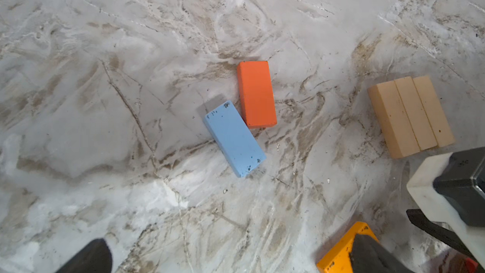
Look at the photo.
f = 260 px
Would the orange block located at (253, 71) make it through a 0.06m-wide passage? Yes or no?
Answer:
yes
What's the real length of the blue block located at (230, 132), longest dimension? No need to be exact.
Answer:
around 0.06m
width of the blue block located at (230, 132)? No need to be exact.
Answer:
around 0.03m
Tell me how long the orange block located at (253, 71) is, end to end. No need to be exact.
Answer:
around 0.06m
